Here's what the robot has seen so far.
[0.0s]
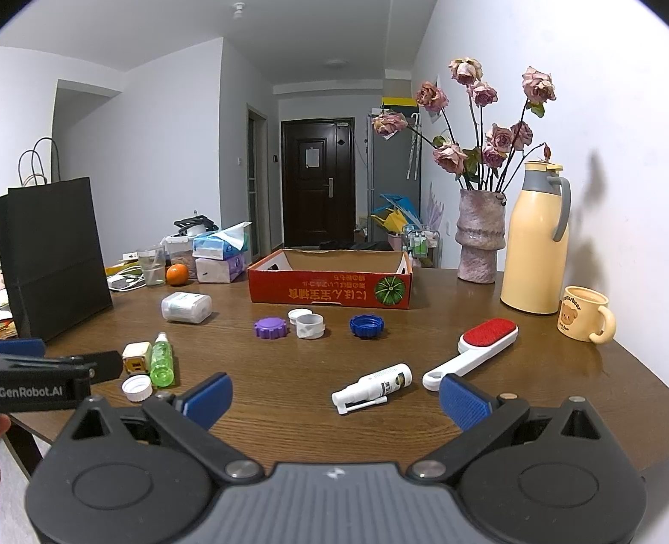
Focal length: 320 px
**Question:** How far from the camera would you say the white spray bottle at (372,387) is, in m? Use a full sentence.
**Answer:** The estimated depth of the white spray bottle at (372,387) from the camera is 0.323 m.

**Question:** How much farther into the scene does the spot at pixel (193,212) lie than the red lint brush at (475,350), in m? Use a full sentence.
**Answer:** Subtracting the depth of the red lint brush at (475,350) from that of the spot at pixel (193,212) gives 2.556 m.

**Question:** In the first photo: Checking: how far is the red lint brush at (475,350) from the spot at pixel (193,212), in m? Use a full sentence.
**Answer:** distance from the red lint brush at (475,350) to the spot at pixel (193,212) is roughly 3.094 m

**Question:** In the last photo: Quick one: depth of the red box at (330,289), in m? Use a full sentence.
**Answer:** The red box at (330,289) lies at roughly 0.609 m from the camera.

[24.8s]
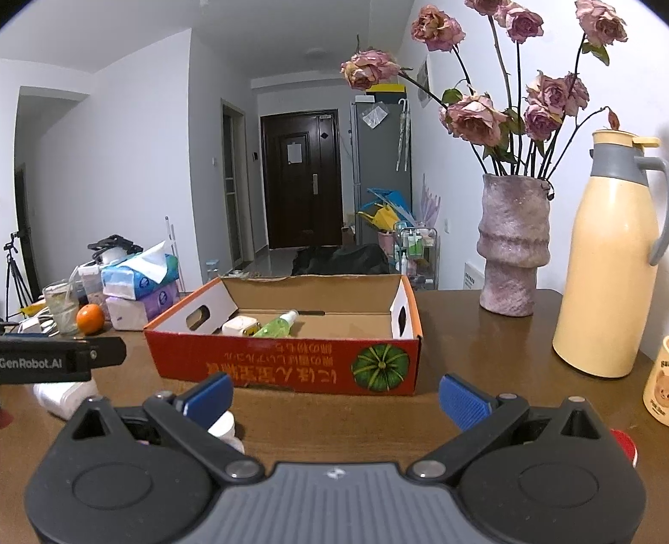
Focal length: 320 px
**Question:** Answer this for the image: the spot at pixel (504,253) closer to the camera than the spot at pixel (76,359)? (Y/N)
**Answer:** N.

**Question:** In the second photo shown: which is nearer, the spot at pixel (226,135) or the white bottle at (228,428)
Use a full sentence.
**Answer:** Out of the spot at pixel (226,135) and the white bottle at (228,428), closest to the camera is the white bottle at (228,428).

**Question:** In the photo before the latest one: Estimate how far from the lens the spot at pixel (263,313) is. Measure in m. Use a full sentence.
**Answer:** As far as I can tell, the spot at pixel (263,313) is 0.589 m from the camera.

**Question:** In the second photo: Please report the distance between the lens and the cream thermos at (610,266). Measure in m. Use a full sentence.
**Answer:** The range from the camera to the cream thermos at (610,266) is 0.267 m.

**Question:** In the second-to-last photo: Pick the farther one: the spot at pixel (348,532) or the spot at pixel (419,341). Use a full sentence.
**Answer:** Between the spot at pixel (348,532) and the spot at pixel (419,341), the object deeper in the scene is the spot at pixel (419,341).

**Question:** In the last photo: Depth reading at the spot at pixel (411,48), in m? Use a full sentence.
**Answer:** The spot at pixel (411,48) has a depth from the camera of 2.214 m.

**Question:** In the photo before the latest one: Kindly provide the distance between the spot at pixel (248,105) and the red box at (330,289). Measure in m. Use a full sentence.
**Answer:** The distance separating the spot at pixel (248,105) and the red box at (330,289) is roughly 3.690 m.

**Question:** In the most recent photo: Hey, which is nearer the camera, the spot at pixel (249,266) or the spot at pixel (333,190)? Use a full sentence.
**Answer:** Of the spot at pixel (249,266) and the spot at pixel (333,190), the one in front from the camera's view is the spot at pixel (249,266).

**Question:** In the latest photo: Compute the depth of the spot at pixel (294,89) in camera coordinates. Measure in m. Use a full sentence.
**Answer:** The depth at the spot at pixel (294,89) is 4.194 m.

